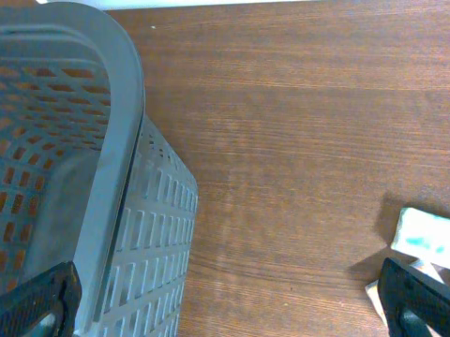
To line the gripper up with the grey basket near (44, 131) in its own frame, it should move 236 millimeters left and 52 millimeters down.
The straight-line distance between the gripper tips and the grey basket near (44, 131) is 378 millimeters.
